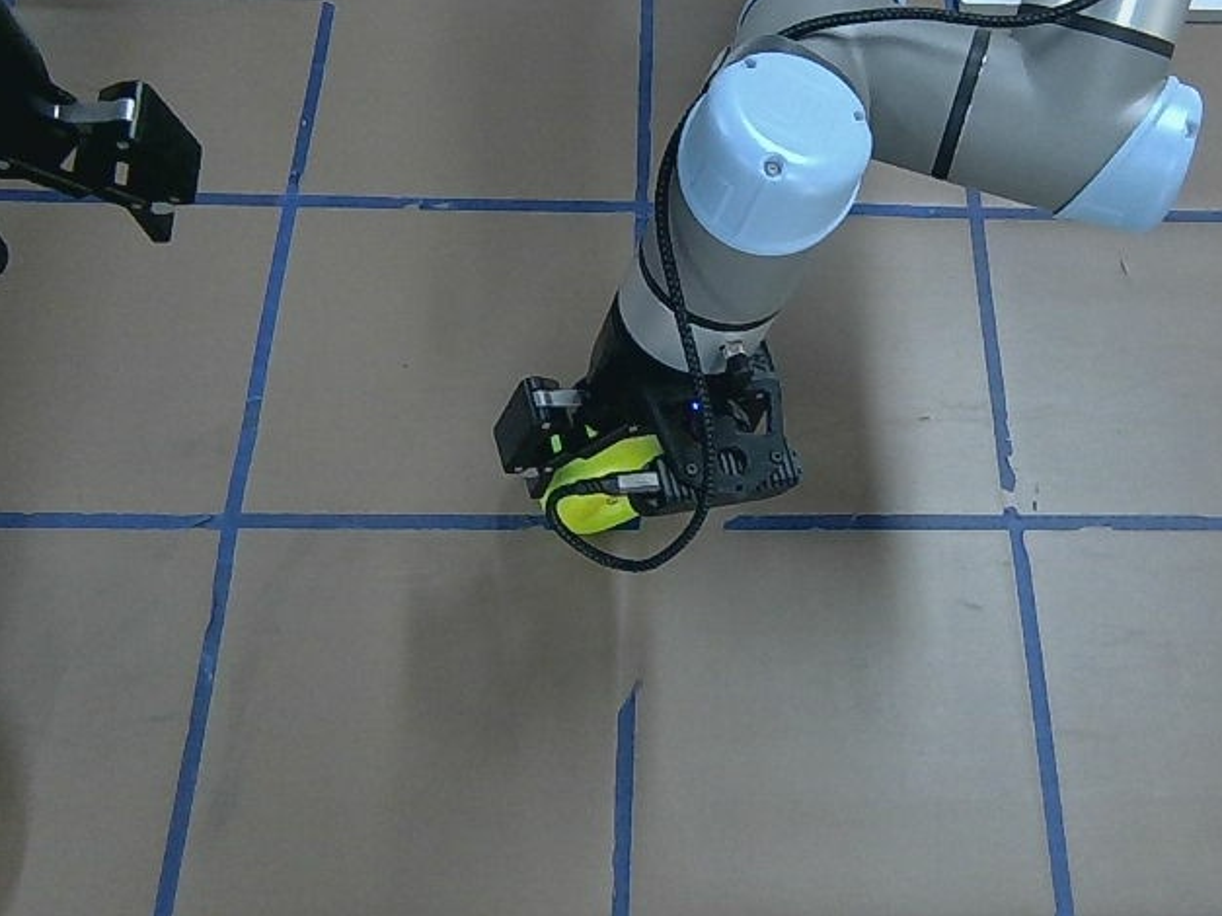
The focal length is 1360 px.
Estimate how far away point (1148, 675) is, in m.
0.825
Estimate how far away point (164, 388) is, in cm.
88.3
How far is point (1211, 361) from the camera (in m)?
0.933
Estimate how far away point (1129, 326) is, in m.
0.939
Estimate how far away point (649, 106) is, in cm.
101.5
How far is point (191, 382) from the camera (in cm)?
88.9
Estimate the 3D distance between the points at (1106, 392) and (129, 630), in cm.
63.0
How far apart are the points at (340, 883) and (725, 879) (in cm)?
21.1
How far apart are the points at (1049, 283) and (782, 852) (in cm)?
42.4
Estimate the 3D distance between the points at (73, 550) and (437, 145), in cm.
36.5
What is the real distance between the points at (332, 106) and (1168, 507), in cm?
65.4
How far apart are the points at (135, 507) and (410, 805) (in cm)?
25.7
